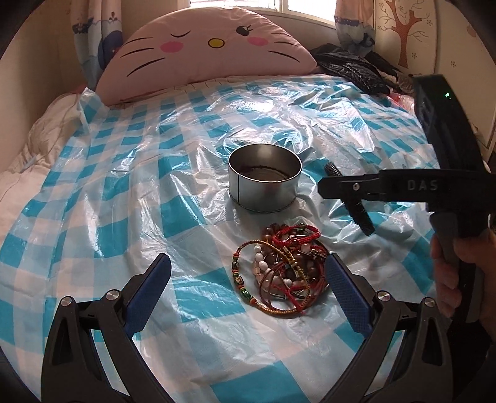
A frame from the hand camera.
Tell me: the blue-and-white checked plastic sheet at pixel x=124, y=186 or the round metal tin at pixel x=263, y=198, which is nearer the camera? the round metal tin
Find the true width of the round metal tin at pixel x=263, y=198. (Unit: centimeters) ~8.8cm
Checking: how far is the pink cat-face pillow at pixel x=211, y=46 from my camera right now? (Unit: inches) ~24.3in
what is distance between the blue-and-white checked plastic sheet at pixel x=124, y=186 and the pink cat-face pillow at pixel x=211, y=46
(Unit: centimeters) ~73.7cm
